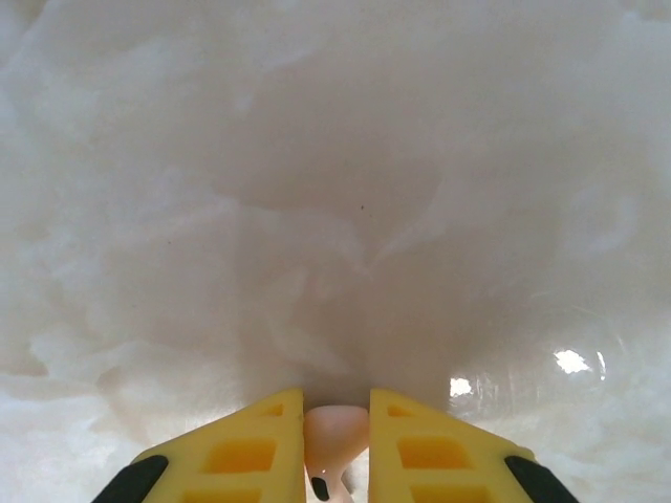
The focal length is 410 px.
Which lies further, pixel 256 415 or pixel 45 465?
pixel 45 465

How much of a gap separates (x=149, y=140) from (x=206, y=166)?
1.2 cm

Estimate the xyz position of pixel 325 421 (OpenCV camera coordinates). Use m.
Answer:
(-0.002, 0.036, 0.090)

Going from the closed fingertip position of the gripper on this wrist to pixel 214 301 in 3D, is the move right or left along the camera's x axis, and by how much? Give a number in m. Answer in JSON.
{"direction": "left", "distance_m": 0.027}

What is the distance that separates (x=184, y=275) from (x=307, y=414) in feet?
0.136

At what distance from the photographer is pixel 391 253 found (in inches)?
3.31

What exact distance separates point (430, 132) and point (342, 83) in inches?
0.74

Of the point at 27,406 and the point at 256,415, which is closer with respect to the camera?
the point at 256,415

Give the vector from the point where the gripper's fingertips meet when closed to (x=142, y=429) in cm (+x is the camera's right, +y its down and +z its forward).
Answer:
(-4.8, 0.7, 0.6)

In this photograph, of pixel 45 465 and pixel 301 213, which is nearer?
pixel 301 213

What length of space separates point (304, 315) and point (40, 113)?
0.066 m

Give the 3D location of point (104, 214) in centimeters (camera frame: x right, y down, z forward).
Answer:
(-4.8, -0.9, 8.5)

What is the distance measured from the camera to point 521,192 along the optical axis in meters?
0.080

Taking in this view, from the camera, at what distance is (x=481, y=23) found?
0.236ft

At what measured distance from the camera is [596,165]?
7.8 centimetres

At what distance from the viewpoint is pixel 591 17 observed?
71 millimetres

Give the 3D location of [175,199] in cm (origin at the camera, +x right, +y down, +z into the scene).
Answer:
(-3.2, -1.1, 8.3)

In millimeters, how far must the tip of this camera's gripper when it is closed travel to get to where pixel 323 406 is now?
4

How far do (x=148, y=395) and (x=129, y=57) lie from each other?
0.240 feet

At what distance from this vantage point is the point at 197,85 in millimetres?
77

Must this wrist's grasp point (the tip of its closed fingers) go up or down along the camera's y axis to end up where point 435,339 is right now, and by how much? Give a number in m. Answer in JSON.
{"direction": "up", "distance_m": 0.017}

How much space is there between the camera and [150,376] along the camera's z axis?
0.095m

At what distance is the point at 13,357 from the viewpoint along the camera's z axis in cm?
9.6

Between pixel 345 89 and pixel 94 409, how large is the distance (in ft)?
0.306

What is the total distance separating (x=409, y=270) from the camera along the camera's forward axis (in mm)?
85
